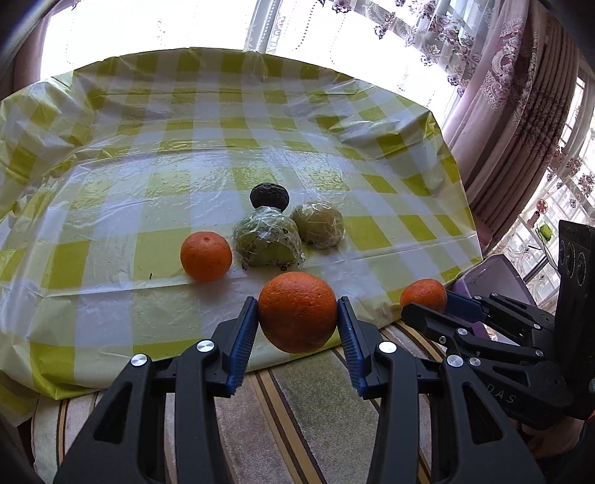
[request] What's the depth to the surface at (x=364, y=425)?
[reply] 108 mm
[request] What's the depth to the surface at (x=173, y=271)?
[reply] 170 mm
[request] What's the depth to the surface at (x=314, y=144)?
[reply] 422 mm
